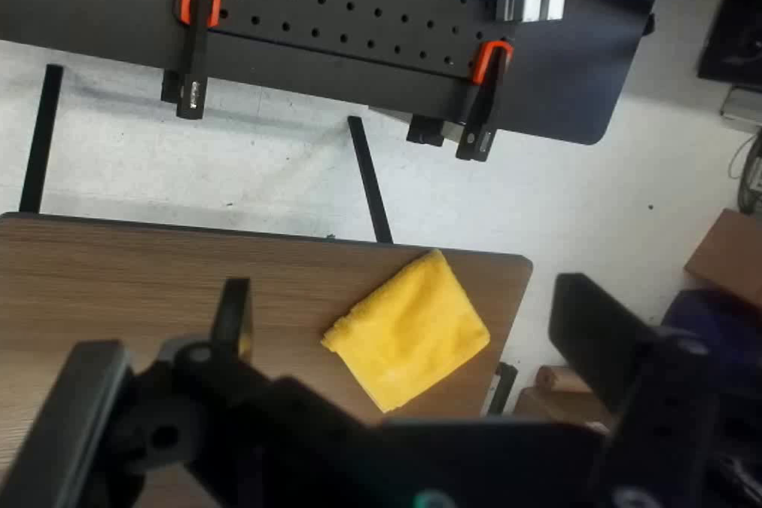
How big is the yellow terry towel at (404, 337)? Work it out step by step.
Actual size: about 17.2 cm
Edges: (355, 376), (464, 291)
Apparent size = sqrt((464 - 355)^2 + (376 - 291)^2) = 138 px
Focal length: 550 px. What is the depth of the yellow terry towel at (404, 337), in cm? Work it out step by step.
Distance from the camera = focal length * actual size / apparent size = 550 * 17.2 / 138 = 68.6 cm
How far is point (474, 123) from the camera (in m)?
0.592
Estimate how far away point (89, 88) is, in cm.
111.1
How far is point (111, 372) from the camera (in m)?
0.106
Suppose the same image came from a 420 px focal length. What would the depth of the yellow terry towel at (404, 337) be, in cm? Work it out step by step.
Distance from the camera = focal length * actual size / apparent size = 420 * 17.2 / 138 = 52.3 cm
